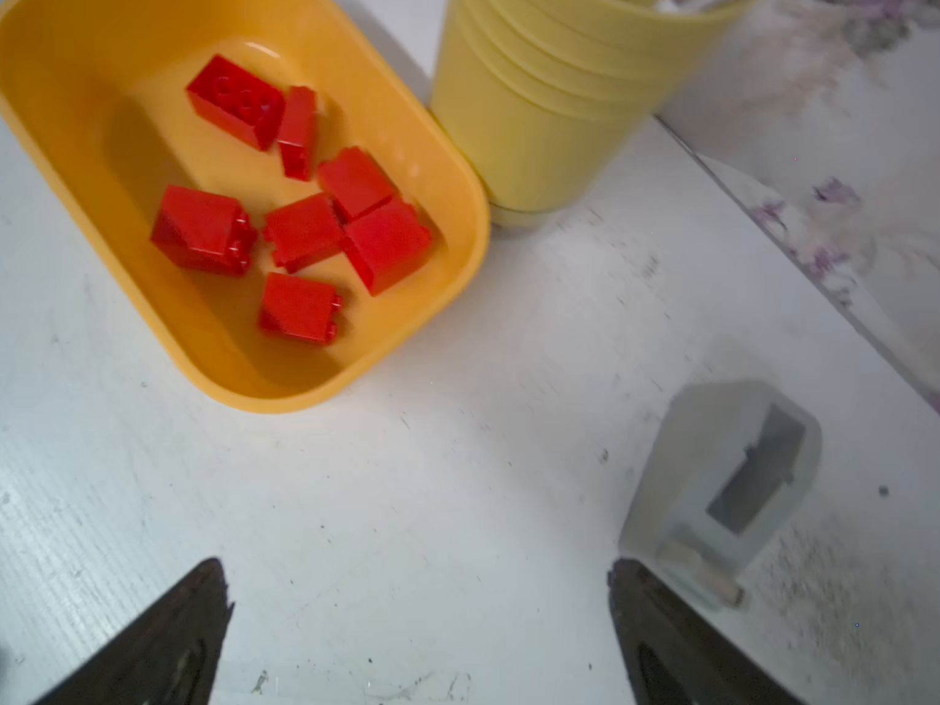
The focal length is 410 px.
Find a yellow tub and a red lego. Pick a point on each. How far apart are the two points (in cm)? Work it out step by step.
Yellow tub: at (94, 51), depth ≈ 23.1 cm
Red lego: at (237, 103), depth ≈ 24.7 cm
Difference across the image ≈ 7.6 cm
Depth difference = 24.7 - 23.1 = 1.6 cm
Total distance = √(difference across the image² + depth difference²) = √(7.6² + 1.6²) = 7.8 cm
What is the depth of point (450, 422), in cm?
24.6
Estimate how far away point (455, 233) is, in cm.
23.4
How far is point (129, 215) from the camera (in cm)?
23.8
